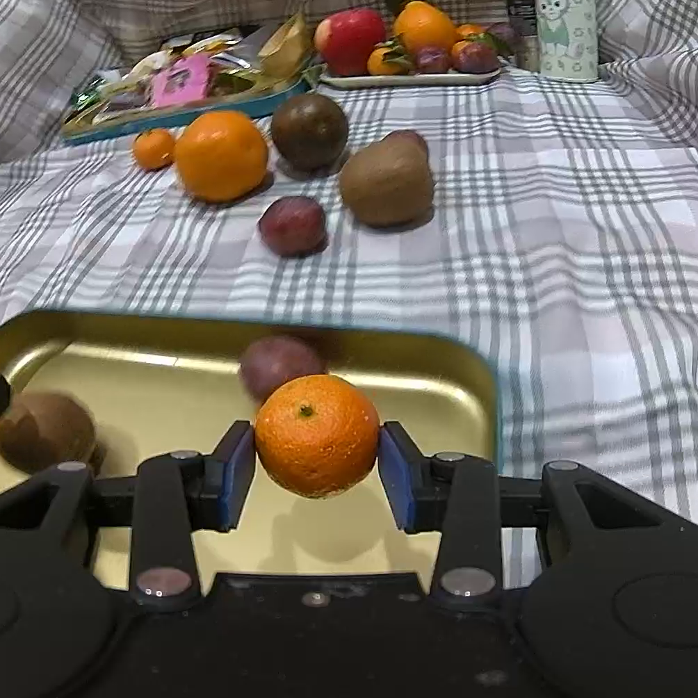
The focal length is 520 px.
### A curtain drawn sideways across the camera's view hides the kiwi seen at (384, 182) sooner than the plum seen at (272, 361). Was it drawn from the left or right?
right

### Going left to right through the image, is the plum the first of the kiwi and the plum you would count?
yes

